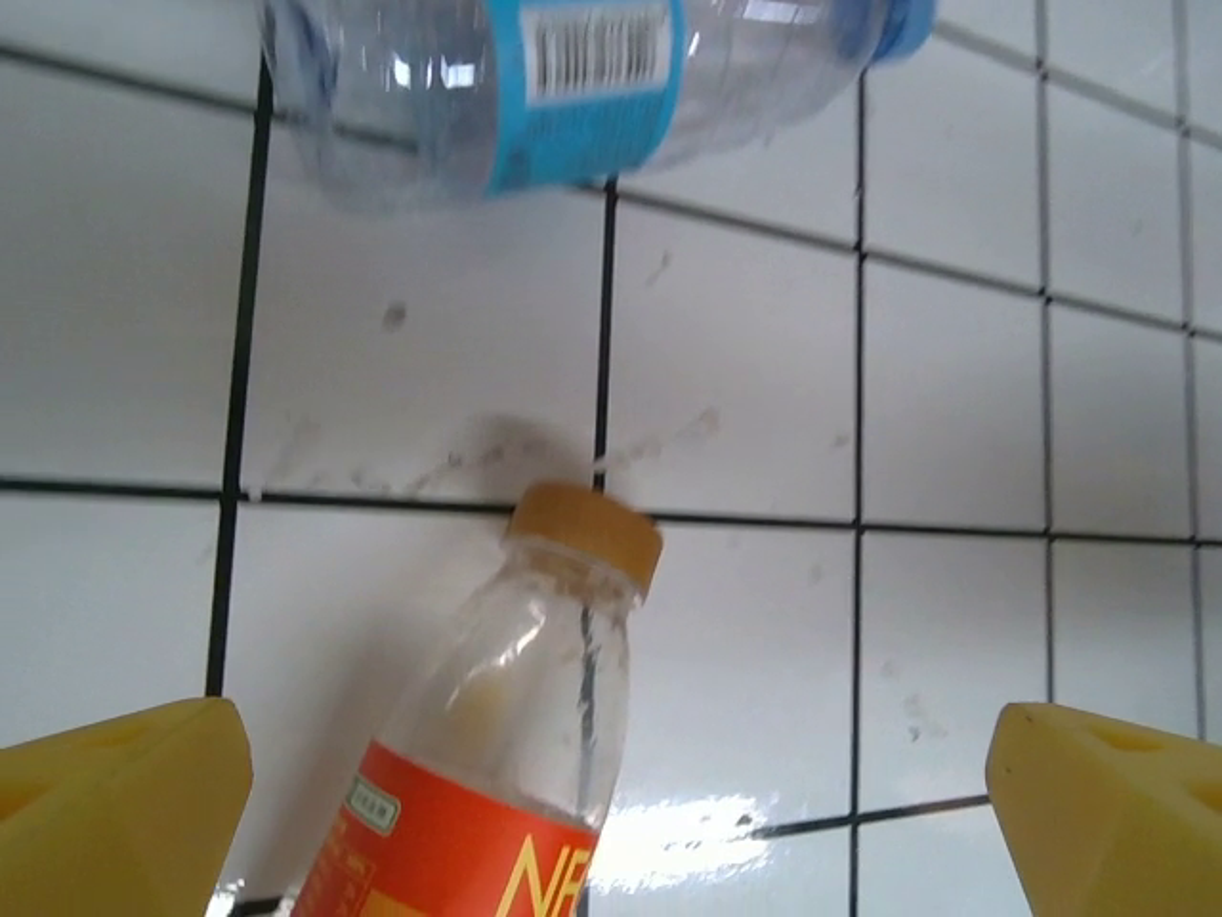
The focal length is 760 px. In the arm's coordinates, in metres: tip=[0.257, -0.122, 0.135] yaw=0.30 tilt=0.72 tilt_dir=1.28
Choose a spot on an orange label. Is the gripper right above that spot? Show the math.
Orange label: at (417, 845)
Spot straight below the gripper: (440, 648)
Error right in the image ≈ -0.011 m
Error up in the image ≈ -0.034 m
Image right, in the arm's axes = (cos(yaw), sin(yaw)) = (cos(0.30), sin(0.30)) = (0.955, 0.296)
Image up, in the arm's axes = (-sin(yaw), cos(yaw)) = (-0.296, 0.955)
Move = error right · image right + error up · image up = -0.011 · (0.955, 0.296) + (-0.034) · (-0.296, 0.955) = (0.000, -0.036) m
Target = tip + move = (0.257, -0.122) + (0.000, -0.036) = (0.257, -0.158) m
Length of the move = √(0.000² + (-0.036)²) = 0.036 m
Lined up (within 0.02 m)? 0.036 ≥ 0.02, so no
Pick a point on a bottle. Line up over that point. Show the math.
Bottle: at (472, 812)
Spot straight below the gripper: (440, 648)
Error right in the image ≈ 0.000 m
Error up in the image ≈ -0.028 m
Image right, in the arm's axes = (cos(yaw), sin(yaw)) = (cos(0.30), sin(0.30)) = (0.955, 0.296)
Image up, in the arm's axes = (-sin(yaw), cos(yaw)) = (-0.296, 0.955)
Move = error right · image right + error up · image up = 0.000 · (0.955, 0.296) + (-0.028) · (-0.296, 0.955) = (0.008, -0.027) m
Target = tip + move = (0.257, -0.122) + (0.008, -0.027) = (0.265, -0.149) m
Length of the move = √(0.008² + (-0.027)²) = 0.028 m
Lined up to begin with (within 0.02 m)? 0.028 ≥ 0.02, so no
